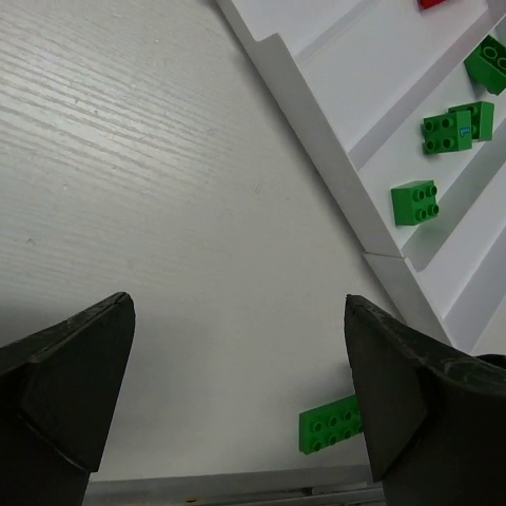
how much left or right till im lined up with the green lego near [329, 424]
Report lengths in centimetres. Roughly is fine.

right by 7

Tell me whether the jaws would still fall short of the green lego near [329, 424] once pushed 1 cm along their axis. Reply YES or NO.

YES

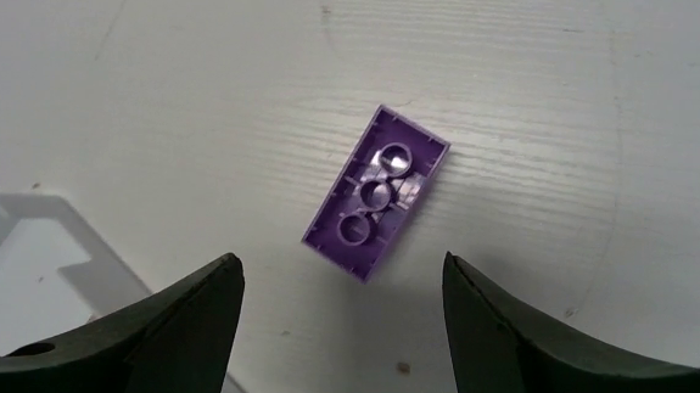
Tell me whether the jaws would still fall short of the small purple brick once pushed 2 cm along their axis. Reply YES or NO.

YES

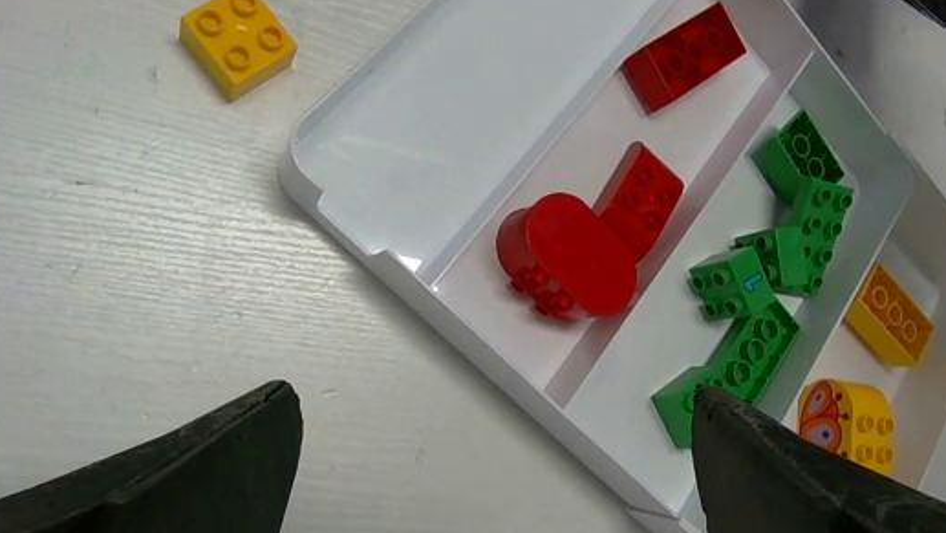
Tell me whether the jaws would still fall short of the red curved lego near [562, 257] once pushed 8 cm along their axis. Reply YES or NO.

YES

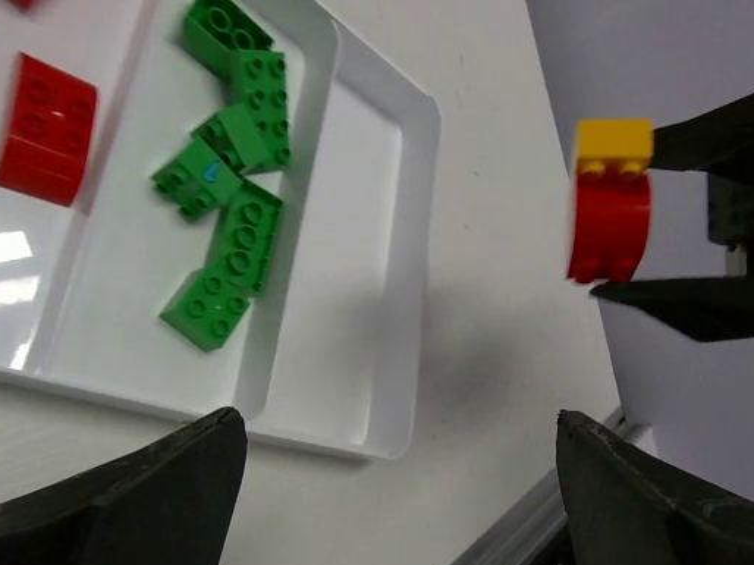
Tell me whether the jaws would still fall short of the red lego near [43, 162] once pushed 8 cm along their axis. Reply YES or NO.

YES

